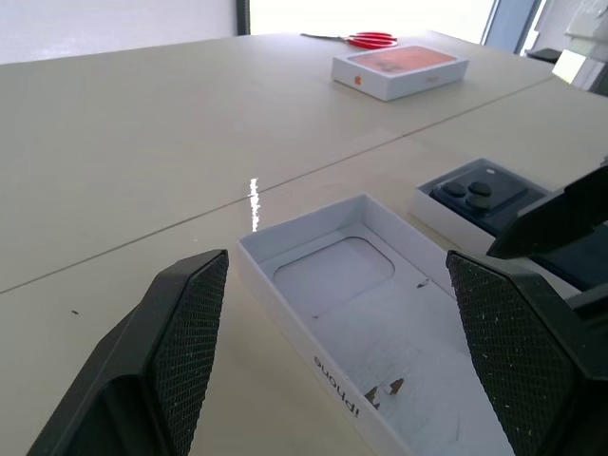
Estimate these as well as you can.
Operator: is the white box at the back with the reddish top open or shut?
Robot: It's shut.
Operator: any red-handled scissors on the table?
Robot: Yes, at the back.
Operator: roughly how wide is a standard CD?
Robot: About 12 cm.
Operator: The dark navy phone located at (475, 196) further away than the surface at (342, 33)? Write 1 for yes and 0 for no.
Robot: 0
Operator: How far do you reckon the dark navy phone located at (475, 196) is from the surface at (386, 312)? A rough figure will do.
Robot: 0.11 m
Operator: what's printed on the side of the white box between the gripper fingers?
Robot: It has the word iPhone in dark letters.
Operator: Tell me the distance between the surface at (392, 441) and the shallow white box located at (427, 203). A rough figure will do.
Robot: 0.16 m
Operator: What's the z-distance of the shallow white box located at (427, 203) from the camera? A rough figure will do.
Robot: 0.26 m
